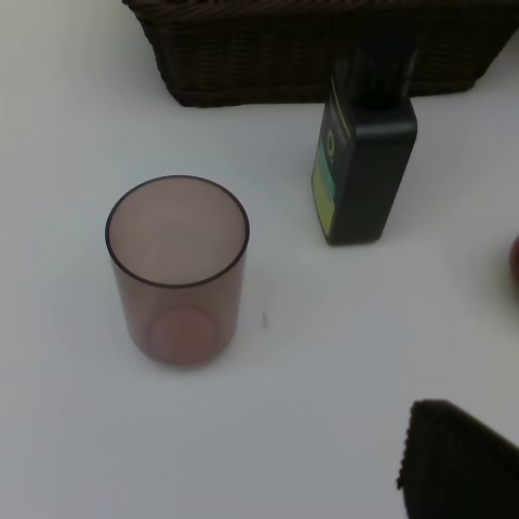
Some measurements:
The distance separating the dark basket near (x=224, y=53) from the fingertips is 39.5 centimetres.
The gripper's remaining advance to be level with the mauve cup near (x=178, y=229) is 23.8 centimetres.
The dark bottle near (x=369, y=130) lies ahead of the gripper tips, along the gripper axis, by 25.3 centimetres.
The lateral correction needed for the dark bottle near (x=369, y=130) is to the right.
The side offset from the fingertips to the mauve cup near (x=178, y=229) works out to 0.2 centimetres to the left.
